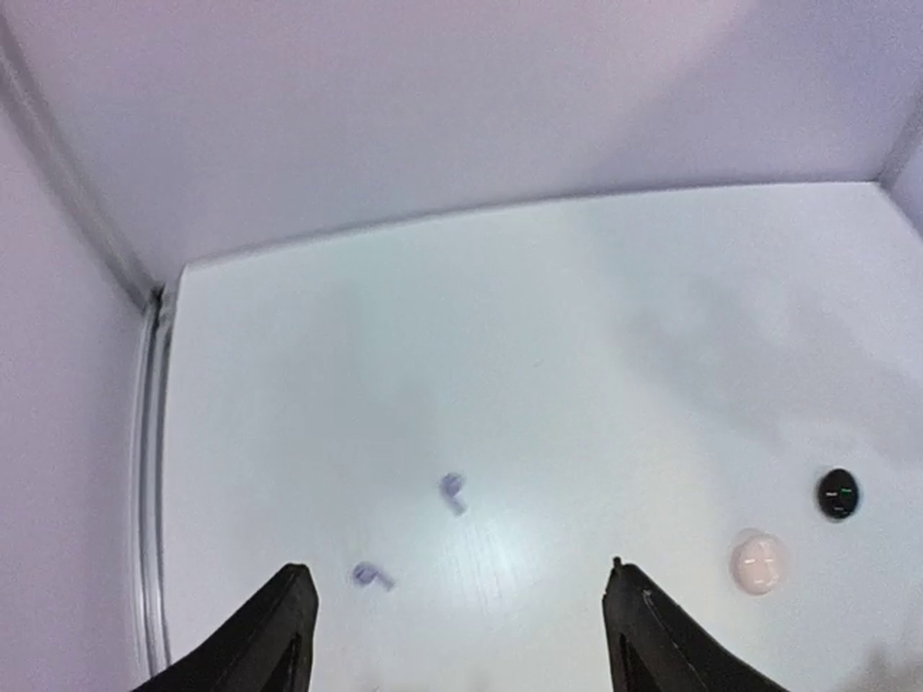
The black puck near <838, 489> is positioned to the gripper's right.
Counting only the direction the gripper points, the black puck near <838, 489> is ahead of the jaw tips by 19.4 cm.
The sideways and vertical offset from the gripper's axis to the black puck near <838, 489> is 35.1 cm right and 18.4 cm down.
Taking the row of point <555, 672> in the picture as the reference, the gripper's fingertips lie above it.
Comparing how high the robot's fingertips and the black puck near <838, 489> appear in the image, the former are lower.
